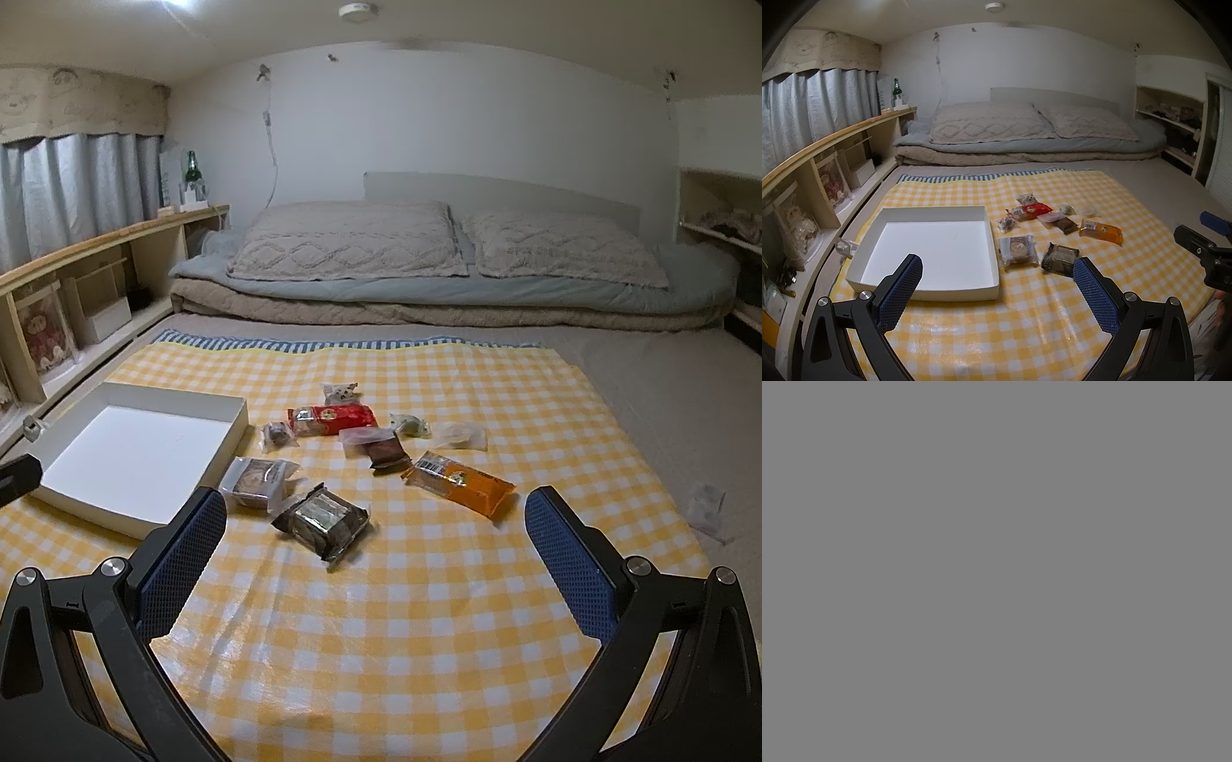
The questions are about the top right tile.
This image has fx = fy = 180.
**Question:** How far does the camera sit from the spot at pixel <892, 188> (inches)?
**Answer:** About 25.6 in

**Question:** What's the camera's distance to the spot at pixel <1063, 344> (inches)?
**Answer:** About 9.4 in

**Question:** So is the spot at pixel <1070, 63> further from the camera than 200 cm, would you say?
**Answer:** No

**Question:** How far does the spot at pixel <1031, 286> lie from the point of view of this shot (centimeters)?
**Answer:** About 35.4 cm

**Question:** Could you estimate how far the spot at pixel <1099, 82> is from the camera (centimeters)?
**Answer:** About 112.9 cm

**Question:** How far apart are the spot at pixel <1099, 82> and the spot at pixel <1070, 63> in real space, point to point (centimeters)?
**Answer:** About 31.5 cm

